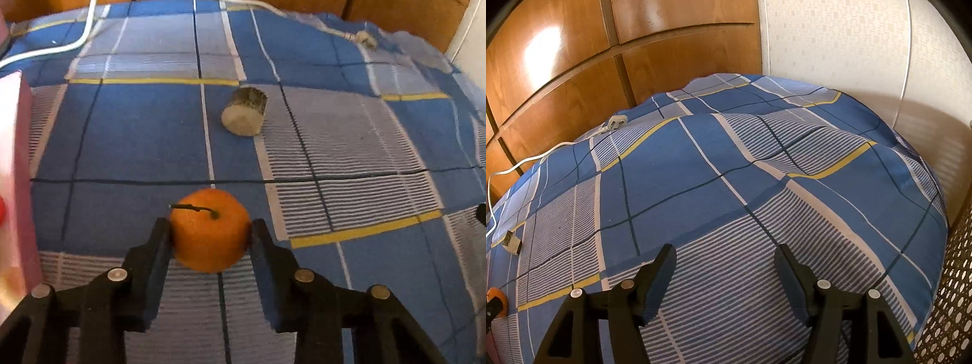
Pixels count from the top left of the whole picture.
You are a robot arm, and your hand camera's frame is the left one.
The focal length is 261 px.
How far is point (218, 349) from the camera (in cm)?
10.6
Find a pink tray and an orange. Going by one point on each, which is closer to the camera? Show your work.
Pink tray: pixel (21, 133), depth ~ 15.5 cm
Orange: pixel (210, 229), depth ~ 11.2 cm
Comparison: 11.2 < 15.5
Answer: orange
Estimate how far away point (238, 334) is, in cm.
11.2
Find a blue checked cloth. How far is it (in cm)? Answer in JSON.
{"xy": [338, 158], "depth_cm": 19.4}
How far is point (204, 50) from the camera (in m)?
0.269
